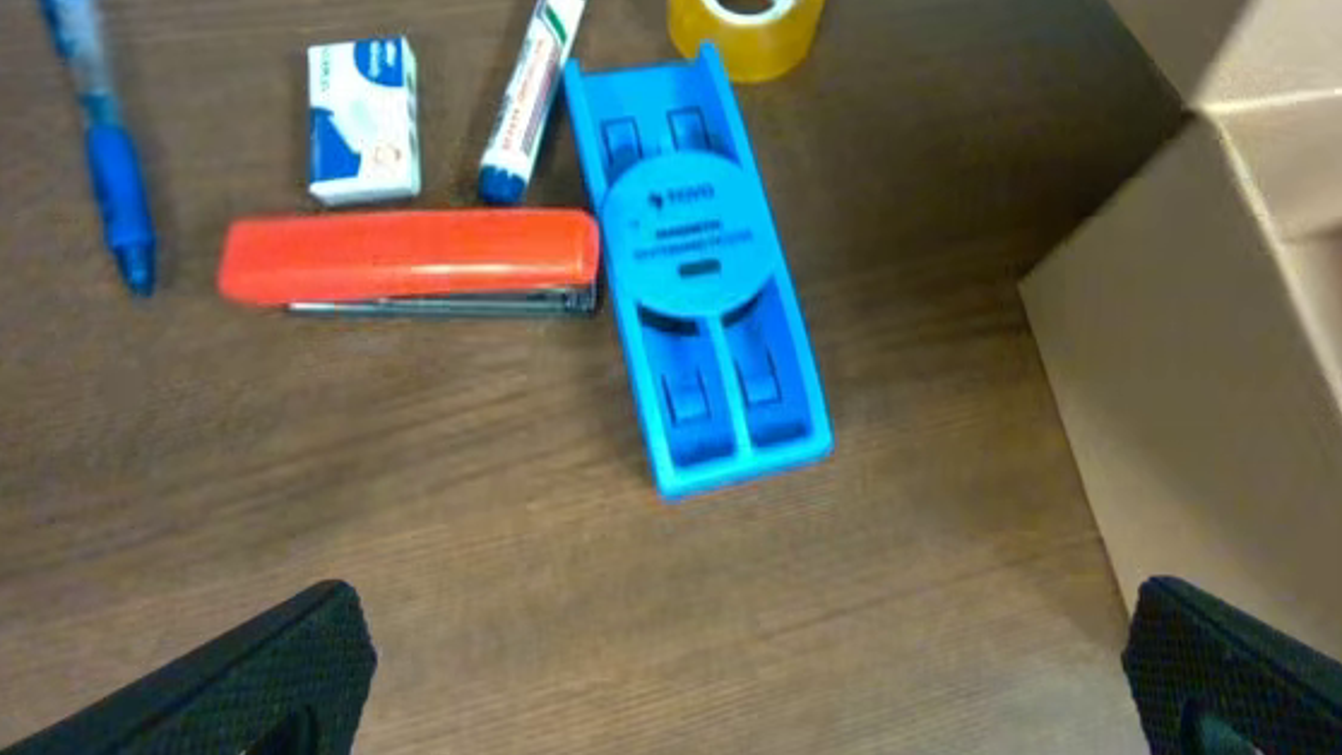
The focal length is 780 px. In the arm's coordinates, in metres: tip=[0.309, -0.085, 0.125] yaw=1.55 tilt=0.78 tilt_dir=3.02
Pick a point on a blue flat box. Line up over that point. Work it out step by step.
Blue flat box: at (705, 270)
Going straight down, the gripper lands at: (703, 610)
Offset right in the image ≈ -0.004 m
Offset up in the image ≈ 0.095 m
Image right, in the arm's axes = (cos(yaw), sin(yaw)) = (cos(1.55), sin(1.55)) = (0.021, 1.000)
Image up, in the arm's axes = (-sin(yaw), cos(yaw)) = (-1.000, 0.021)
Move = offset right · image right + offset up · image up = -0.004 · (0.021, 1.000) + 0.095 · (-1.000, 0.021) = (-0.095, -0.002) m
Target = tip + move = (0.309, -0.085) + (-0.095, -0.002) = (0.214, -0.087) m
Length of the move = √((-0.095)² + (-0.002)²) = 0.095 m
Lined up before moving (within 0.02 m)? 0.095 ≥ 0.02, so no
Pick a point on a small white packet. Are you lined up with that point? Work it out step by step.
Small white packet: at (364, 119)
Going straight down, the gripper lands at: (703, 610)
Offset right in the image ≈ -0.112 m
Offset up in the image ≈ 0.144 m
Image right, in the arm's axes = (cos(yaw), sin(yaw)) = (cos(1.55), sin(1.55)) = (0.021, 1.000)
Image up, in the arm's axes = (-sin(yaw), cos(yaw)) = (-1.000, 0.021)
Move = offset right · image right + offset up · image up = -0.112 · (0.021, 1.000) + 0.144 · (-1.000, 0.021) = (-0.146, -0.109) m
Target = tip + move = (0.309, -0.085) + (-0.146, -0.109) = (0.163, -0.194) m
Length of the move = √((-0.146)² + (-0.109)²) = 0.182 m
Lined up (within 0.02 m)? 0.182 ≥ 0.02, so no
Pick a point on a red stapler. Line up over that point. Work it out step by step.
Red stapler: at (412, 263)
Going straight down, the gripper lands at: (703, 610)
Offset right in the image ≈ -0.084 m
Offset up in the image ≈ 0.088 m
Image right, in the arm's axes = (cos(yaw), sin(yaw)) = (cos(1.55), sin(1.55)) = (0.021, 1.000)
Image up, in the arm's axes = (-sin(yaw), cos(yaw)) = (-1.000, 0.021)
Move = offset right · image right + offset up · image up = -0.084 · (0.021, 1.000) + 0.088 · (-1.000, 0.021) = (-0.090, -0.082) m
Target = tip + move = (0.309, -0.085) + (-0.090, -0.082) = (0.219, -0.167) m
Length of the move = √((-0.090)² + (-0.082)²) = 0.122 m
Lined up before moving (within 0.02 m)? 0.122 ≥ 0.02, so no
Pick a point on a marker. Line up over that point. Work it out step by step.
Marker: at (539, 54)
Going straight down, the gripper lands at: (703, 610)
Offset right in the image ≈ -0.061 m
Offset up in the image ≈ 0.174 m
Image right, in the arm's axes = (cos(yaw), sin(yaw)) = (cos(1.55), sin(1.55)) = (0.021, 1.000)
Image up, in the arm's axes = (-sin(yaw), cos(yaw)) = (-1.000, 0.021)
Move = offset right · image right + offset up · image up = -0.061 · (0.021, 1.000) + 0.174 · (-1.000, 0.021) = (-0.175, -0.057) m
Target = tip + move = (0.309, -0.085) + (-0.175, -0.057) = (0.134, -0.142) m
Length of the move = √((-0.175)² + (-0.057)²) = 0.184 m
Lined up before moving (within 0.02 m)? 0.184 ≥ 0.02, so no
